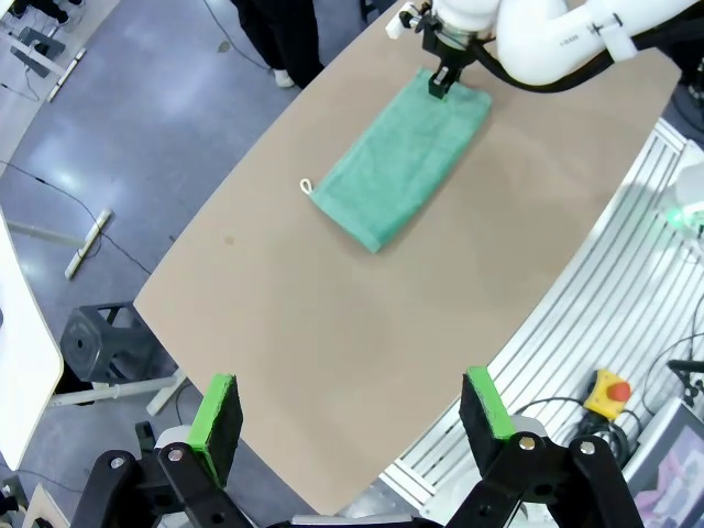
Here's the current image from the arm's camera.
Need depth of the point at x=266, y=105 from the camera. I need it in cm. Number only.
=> 179.4
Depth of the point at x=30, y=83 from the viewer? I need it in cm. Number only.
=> 249.5
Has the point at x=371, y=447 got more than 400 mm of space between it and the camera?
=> Yes
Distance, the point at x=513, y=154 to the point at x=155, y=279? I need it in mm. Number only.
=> 744
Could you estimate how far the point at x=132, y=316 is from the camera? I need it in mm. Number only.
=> 1762
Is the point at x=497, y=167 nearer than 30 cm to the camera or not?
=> No
